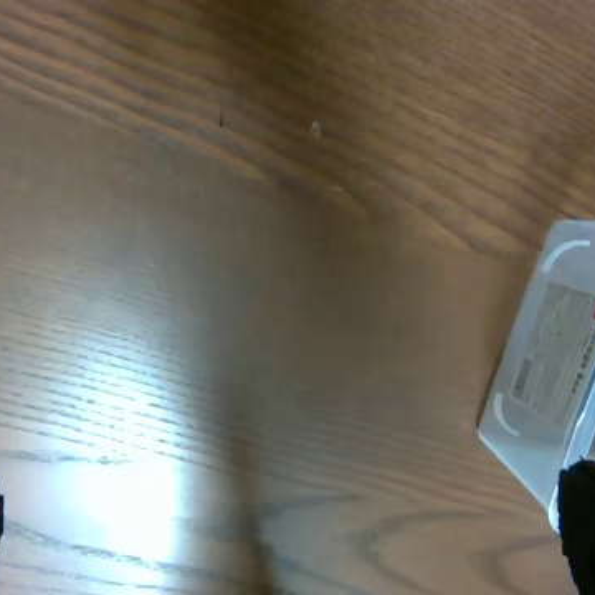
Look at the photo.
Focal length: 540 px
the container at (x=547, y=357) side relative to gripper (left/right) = right
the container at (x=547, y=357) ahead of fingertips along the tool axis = 0.21 m
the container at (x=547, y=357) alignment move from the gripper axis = right by 0.15 m and down by 0.10 m
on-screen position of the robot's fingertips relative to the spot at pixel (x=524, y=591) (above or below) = above
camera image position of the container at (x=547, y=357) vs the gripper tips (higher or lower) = higher
